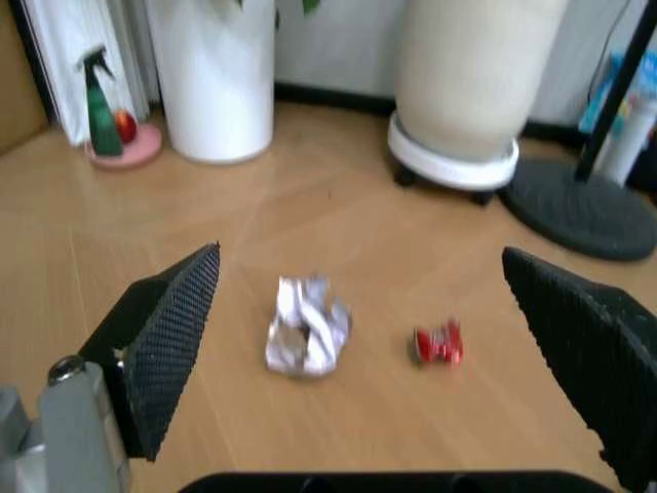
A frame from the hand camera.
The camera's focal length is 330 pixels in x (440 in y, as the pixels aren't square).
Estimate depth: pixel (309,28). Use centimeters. 130.1 centimeters
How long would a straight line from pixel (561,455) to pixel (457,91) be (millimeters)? 613 millimeters
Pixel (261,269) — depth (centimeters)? 73.2 centimeters
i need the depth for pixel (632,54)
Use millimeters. 786 millimeters
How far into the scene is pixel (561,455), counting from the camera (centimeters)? 50.6 centimeters
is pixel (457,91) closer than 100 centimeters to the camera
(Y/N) Y
